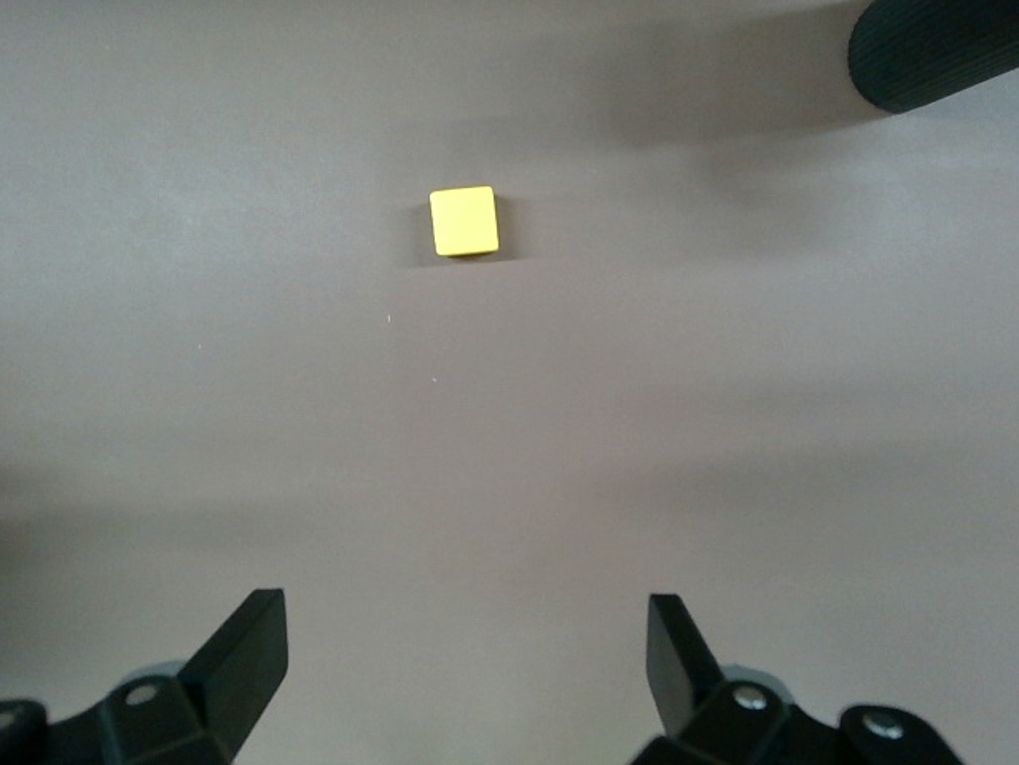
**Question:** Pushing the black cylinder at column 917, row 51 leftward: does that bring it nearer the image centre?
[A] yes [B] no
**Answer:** A

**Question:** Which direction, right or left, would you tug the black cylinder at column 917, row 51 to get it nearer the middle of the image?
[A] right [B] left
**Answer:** B

